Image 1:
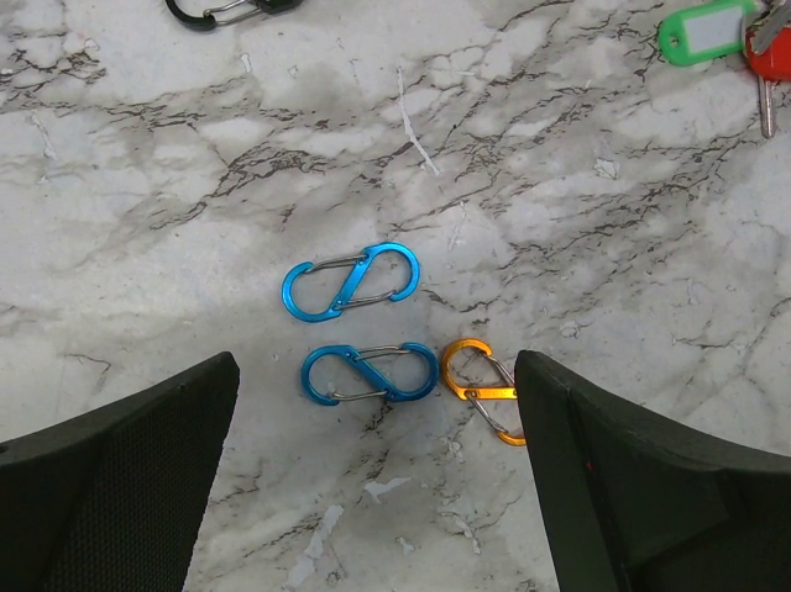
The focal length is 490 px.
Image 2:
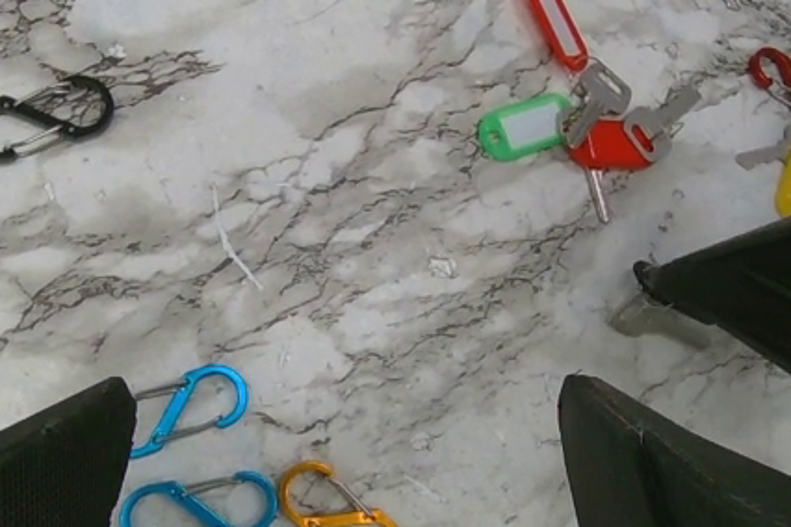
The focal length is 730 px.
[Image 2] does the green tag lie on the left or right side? right
